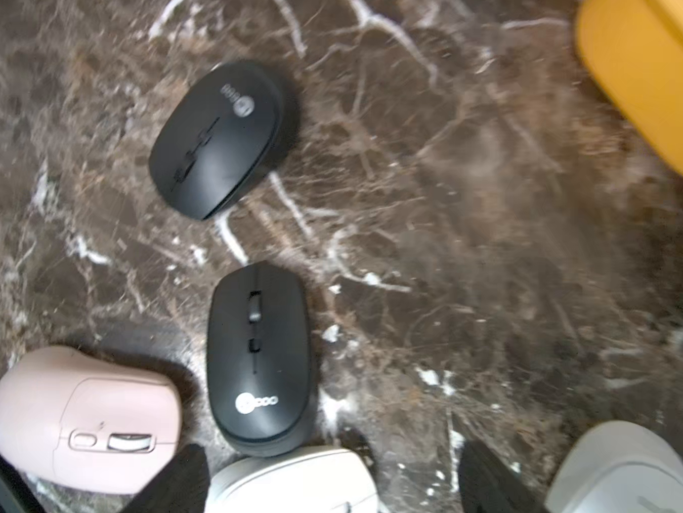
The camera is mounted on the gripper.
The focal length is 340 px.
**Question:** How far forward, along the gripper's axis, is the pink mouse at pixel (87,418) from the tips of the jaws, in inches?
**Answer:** 2.3 in

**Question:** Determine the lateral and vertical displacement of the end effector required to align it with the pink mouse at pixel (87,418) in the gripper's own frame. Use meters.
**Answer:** left 0.125 m, down 0.052 m

